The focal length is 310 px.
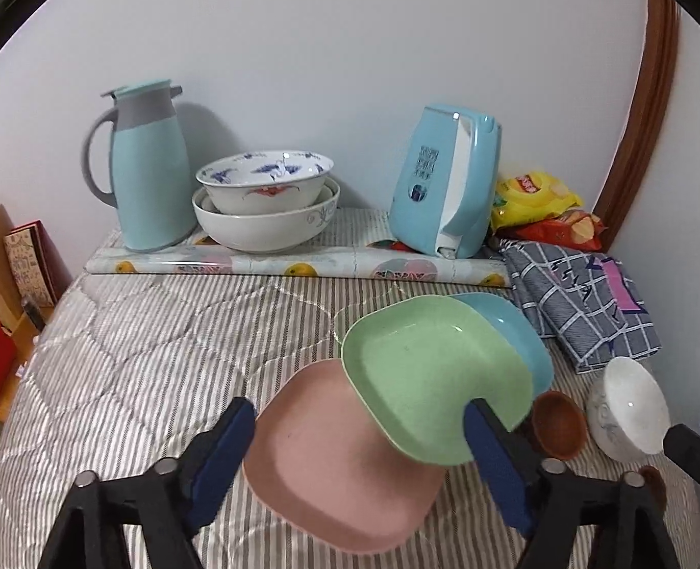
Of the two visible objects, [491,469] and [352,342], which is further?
[352,342]

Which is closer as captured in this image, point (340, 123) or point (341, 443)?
point (341, 443)

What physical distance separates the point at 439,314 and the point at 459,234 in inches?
5.49

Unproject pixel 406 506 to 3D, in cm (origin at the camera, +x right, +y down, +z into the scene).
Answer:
(4.1, 16.1, 18.4)

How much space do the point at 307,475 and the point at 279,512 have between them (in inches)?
1.76

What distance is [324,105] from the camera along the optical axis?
1.394 ft

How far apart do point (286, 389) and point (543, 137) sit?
1.920 feet

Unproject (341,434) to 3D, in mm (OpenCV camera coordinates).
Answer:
(-8, 119, 231)

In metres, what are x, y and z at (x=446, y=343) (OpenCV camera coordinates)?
(0.087, 0.052, 0.270)

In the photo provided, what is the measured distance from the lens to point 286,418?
232mm

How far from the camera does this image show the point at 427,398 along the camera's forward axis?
233 millimetres

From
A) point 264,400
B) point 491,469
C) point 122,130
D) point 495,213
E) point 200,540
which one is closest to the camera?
point 491,469

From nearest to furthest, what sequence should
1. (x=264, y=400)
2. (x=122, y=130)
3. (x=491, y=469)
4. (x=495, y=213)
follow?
(x=491, y=469), (x=264, y=400), (x=122, y=130), (x=495, y=213)

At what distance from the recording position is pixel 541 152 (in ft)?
1.554

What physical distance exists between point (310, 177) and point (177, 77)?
1.018 ft

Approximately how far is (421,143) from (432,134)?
2.0 cm

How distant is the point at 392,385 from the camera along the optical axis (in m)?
0.241

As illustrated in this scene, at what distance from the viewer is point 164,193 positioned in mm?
363

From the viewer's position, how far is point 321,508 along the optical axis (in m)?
0.187

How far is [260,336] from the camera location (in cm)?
30.8

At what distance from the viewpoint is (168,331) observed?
0.981ft

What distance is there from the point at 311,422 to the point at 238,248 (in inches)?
8.80

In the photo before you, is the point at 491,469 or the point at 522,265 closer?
the point at 491,469
